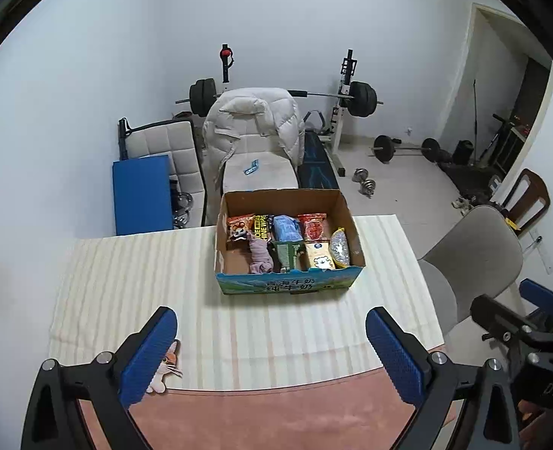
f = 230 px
**Question:** Where along the depth axis is the striped tablecloth near <136, 286>, counting from the camera?
**Answer:** About 53.7cm.

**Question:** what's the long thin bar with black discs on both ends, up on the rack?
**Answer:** a barbell

**Question:** For this image, determine the depth of the blue pouch near <286, 228>.
**Answer:** About 62.4cm.

**Question:** Going by depth from the camera, is the point near <268, 418> the nearer one relative to the mauve soft cloth near <261, 254>? Write 1 for yes and 0 for no.
**Answer:** 1

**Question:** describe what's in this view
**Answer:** A gripper's dark fingers with blue pads reach over a table with a striped cloth and an open box of assorted packets, with chairs and weights behind it.

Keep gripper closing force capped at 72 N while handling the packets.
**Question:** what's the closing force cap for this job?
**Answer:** The closing force is capped at 72 N.

